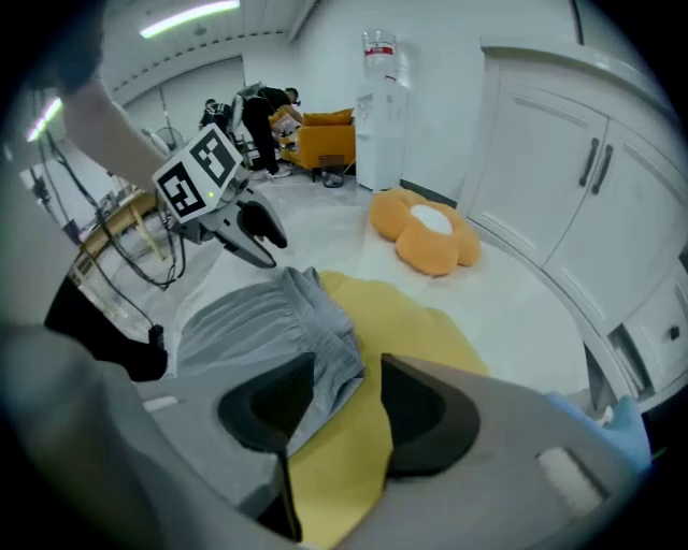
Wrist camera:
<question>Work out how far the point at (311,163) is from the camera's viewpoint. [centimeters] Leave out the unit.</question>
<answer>137.8</answer>
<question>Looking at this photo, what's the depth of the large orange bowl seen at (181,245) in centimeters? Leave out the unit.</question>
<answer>not found</answer>
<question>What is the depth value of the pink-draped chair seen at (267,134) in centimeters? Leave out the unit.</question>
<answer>not in view</answer>
